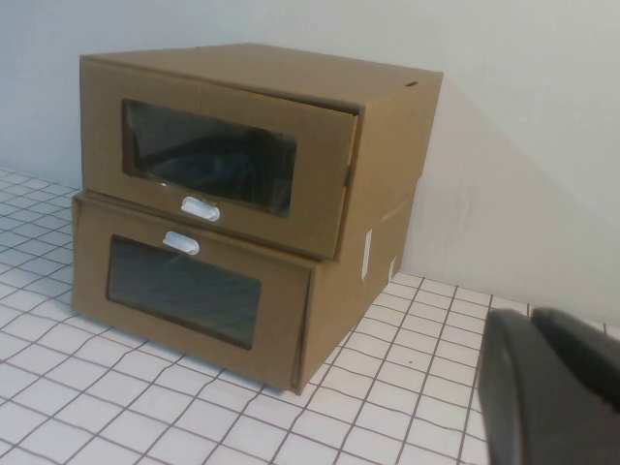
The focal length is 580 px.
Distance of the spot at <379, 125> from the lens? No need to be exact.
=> 0.50 m
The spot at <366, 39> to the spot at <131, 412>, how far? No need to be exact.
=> 0.51 m
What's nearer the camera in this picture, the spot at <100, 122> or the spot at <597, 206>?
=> the spot at <100, 122>
